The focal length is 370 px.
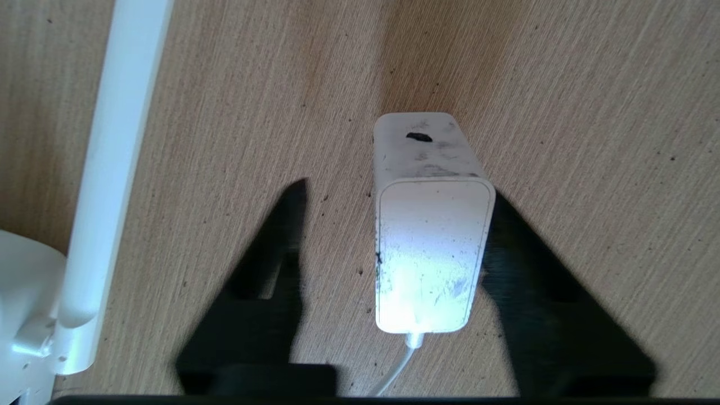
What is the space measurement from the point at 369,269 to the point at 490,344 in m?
0.065

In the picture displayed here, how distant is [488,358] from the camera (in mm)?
163

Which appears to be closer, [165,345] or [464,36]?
[464,36]

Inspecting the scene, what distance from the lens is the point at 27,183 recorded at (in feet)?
0.467

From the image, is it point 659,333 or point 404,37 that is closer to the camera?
point 404,37

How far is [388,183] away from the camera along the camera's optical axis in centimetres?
9.0

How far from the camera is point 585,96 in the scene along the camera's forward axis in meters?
0.131

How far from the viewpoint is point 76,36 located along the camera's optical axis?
12.7 centimetres

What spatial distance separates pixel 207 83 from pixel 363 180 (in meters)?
0.066

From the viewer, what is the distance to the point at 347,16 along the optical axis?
0.123m

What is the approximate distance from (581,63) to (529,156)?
0.117 feet

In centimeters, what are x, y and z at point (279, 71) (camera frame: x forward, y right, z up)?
(12.9, -2.9, 4.8)

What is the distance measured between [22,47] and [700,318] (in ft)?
0.934

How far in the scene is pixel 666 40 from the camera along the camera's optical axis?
125mm

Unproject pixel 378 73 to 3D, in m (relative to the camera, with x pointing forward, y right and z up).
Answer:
(0.129, 0.006, 0.047)

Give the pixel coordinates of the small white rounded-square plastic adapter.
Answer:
(430, 248)

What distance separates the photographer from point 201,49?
0.415ft
